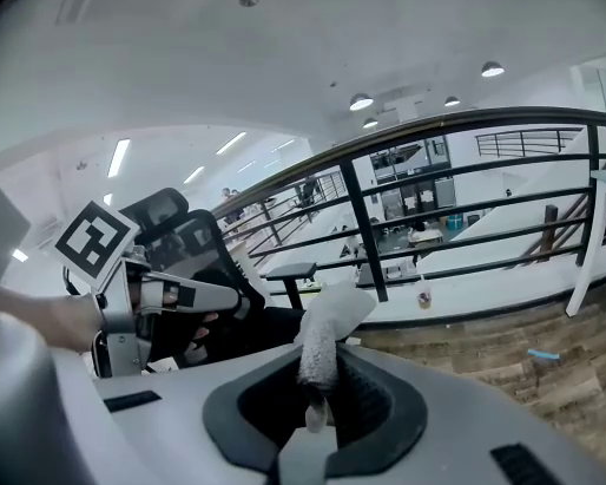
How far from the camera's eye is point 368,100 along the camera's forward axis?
2934 mm

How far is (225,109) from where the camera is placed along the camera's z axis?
2.046 metres

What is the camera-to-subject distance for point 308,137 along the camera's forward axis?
4224 millimetres

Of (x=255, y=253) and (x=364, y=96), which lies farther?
(x=364, y=96)

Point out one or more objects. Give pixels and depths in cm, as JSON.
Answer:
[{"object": "cloth", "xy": [323, 336], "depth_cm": 8.8}]

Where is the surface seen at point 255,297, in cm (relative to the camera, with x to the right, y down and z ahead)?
(-23.0, 26.0, 81.5)

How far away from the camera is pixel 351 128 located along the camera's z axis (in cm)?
483.5

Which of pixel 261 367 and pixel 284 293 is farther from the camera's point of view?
pixel 284 293

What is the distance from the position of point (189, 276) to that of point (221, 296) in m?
0.595

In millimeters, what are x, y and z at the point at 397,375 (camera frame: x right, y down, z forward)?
(38, 55, 56)

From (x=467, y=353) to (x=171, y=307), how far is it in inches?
42.44

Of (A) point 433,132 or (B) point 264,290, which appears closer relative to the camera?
(A) point 433,132

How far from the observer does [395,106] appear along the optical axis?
405.8cm

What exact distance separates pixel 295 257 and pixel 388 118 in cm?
504.6

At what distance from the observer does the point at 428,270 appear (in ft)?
2.809

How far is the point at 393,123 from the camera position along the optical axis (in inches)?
176.96

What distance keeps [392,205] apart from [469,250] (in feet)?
18.126

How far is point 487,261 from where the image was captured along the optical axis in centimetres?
68.6
